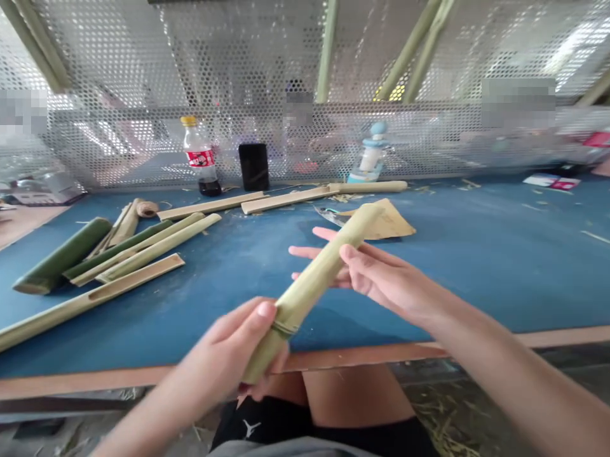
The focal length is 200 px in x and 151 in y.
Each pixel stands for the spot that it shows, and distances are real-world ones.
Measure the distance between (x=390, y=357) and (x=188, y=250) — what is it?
0.353 meters

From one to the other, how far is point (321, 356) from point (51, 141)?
806mm

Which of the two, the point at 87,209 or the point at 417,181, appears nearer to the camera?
the point at 87,209

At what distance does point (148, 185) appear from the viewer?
0.565 meters

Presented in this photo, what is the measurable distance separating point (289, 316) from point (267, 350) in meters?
0.039

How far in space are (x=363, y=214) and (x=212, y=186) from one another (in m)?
0.456

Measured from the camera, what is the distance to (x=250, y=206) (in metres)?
0.480

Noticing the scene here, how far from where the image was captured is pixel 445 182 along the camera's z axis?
70.1cm

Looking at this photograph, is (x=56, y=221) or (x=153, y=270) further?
(x=56, y=221)

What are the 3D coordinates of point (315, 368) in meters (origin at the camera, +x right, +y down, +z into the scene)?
(0.010, 0.197, 0.216)

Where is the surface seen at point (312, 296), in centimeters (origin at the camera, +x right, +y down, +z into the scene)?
(0.6, 8.2, 18.5)

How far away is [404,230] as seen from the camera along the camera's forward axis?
0.415 meters

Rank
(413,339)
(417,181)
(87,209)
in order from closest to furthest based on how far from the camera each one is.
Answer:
(413,339)
(87,209)
(417,181)

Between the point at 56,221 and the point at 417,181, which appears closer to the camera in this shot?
the point at 56,221

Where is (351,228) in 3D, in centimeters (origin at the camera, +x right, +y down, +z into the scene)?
(4.4, 0.0, 21.2)

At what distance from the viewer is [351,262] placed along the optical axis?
0.626ft

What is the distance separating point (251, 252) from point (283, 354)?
21.6 centimetres

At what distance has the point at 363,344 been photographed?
9.47 inches

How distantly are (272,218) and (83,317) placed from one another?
37.6 centimetres

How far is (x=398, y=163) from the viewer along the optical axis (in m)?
0.815

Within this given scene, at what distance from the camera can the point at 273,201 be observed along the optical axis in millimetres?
503

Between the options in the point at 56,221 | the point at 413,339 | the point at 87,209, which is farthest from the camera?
the point at 87,209

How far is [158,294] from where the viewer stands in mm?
254
